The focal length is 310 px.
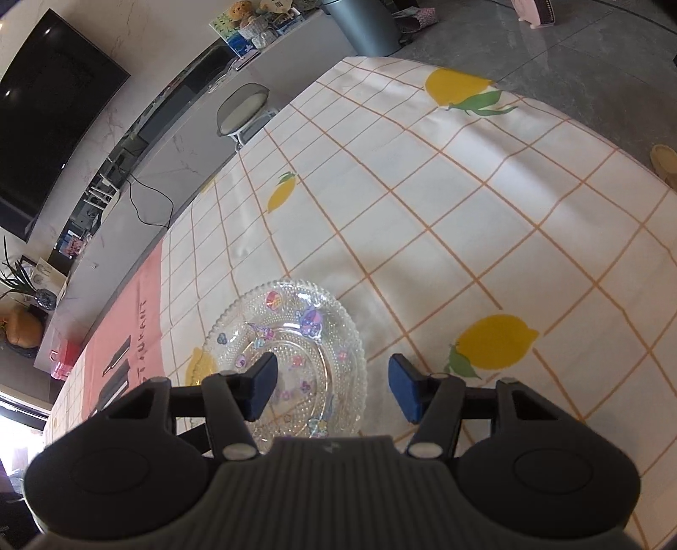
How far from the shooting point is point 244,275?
272mm

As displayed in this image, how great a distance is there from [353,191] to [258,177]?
148 mm

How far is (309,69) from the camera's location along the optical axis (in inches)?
50.40

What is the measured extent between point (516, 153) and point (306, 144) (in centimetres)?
21.6

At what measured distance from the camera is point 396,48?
1.133 m

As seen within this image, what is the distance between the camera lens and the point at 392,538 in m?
0.034

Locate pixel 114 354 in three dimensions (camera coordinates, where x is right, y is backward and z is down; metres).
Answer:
(-0.320, -0.377, 0.101)

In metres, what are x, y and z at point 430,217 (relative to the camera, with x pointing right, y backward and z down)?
(0.063, -0.197, -0.044)

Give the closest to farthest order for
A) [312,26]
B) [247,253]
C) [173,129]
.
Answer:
[247,253] → [312,26] → [173,129]

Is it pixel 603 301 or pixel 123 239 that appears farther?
pixel 123 239

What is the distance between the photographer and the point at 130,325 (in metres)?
0.377

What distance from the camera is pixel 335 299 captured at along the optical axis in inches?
8.05

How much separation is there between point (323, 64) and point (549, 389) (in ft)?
5.341

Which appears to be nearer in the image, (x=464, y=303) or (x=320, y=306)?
(x=464, y=303)

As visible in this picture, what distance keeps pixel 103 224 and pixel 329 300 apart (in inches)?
68.01

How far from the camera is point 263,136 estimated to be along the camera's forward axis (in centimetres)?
38.5

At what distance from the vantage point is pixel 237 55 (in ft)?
4.246

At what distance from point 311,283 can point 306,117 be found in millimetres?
238

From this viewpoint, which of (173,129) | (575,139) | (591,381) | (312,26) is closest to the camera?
(591,381)

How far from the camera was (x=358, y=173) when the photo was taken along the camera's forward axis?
0.823 ft

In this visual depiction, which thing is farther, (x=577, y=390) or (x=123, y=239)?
(x=123, y=239)

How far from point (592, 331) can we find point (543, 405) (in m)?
0.082

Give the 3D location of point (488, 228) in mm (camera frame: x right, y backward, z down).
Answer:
(93, -172, -34)
